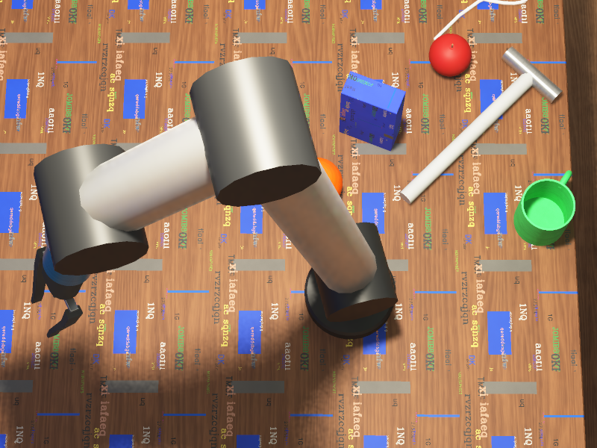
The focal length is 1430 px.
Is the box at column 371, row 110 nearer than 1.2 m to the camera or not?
Nope

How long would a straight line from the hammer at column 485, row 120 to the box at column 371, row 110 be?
0.22 m or so.

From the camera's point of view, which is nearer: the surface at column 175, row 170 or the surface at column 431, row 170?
The surface at column 175, row 170 is the nearer one.

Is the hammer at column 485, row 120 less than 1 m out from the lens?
Nope

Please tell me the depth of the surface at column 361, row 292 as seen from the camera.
2.02 m from the camera.

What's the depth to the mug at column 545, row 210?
2.25 m from the camera.

